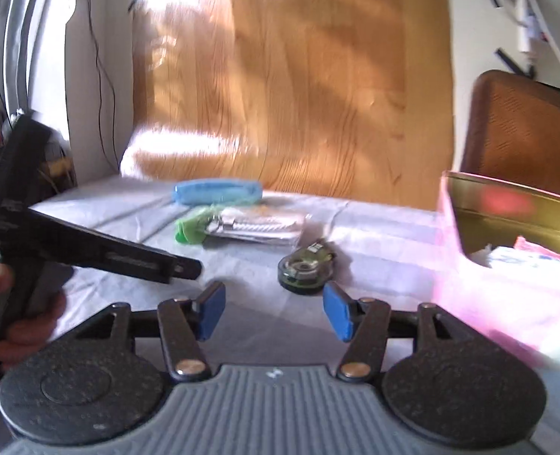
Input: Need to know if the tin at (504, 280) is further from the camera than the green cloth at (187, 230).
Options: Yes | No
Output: No
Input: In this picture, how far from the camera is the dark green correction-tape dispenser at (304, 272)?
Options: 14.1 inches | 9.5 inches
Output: 9.5 inches
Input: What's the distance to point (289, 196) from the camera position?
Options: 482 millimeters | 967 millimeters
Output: 482 millimeters
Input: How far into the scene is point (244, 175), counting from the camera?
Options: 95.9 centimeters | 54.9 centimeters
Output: 54.9 centimeters
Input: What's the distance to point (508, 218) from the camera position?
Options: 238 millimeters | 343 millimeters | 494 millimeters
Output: 343 millimeters
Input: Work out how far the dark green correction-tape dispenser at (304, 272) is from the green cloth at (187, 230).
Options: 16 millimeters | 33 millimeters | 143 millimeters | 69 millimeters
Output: 143 millimeters
